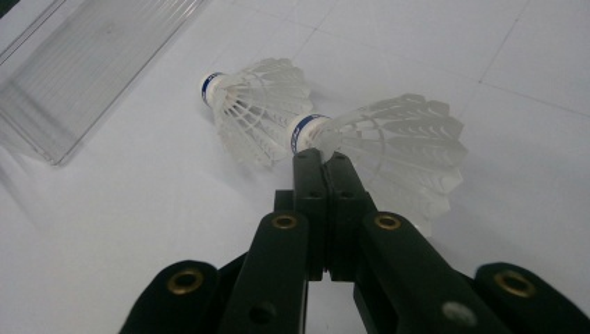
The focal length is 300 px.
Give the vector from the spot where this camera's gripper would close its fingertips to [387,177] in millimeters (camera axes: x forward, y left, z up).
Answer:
(23, -33, 2)

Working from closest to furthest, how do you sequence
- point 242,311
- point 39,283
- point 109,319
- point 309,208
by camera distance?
point 242,311 → point 309,208 → point 109,319 → point 39,283

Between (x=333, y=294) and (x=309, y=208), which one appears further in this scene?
(x=333, y=294)

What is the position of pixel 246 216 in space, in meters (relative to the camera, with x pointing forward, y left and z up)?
(0.183, 0.029, -0.030)

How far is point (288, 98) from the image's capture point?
19.2cm

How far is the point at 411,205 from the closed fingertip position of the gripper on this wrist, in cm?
4.7

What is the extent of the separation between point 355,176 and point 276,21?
0.636 ft

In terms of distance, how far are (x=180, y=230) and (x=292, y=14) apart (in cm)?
18.3

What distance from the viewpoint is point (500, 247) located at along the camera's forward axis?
14.4 cm

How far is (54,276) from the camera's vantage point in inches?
8.00

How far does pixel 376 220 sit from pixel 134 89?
25.1 centimetres

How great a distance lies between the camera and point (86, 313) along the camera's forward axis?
0.186 meters

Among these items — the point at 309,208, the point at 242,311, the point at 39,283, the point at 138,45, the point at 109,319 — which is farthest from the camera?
the point at 138,45

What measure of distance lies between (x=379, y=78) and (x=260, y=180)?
10.1 cm

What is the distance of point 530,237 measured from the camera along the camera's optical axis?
5.60 inches

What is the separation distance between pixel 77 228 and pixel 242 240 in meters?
0.129

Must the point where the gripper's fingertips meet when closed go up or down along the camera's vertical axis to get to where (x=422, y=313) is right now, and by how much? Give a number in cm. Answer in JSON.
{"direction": "down", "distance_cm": 1.7}

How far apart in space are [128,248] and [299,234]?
0.172 meters

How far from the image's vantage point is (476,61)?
18.5cm

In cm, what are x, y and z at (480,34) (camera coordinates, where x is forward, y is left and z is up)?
(19.1, -11.9, 8.5)

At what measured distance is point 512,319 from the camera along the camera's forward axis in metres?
0.051

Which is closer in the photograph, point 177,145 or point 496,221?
point 496,221

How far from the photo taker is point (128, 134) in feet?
0.775

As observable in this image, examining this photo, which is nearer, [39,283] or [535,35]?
[535,35]

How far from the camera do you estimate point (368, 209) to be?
8.1 cm

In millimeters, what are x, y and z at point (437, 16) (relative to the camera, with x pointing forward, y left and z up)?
(205, -98, 103)

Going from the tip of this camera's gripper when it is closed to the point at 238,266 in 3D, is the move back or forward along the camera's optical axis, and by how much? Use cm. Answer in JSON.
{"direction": "back", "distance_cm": 4.4}
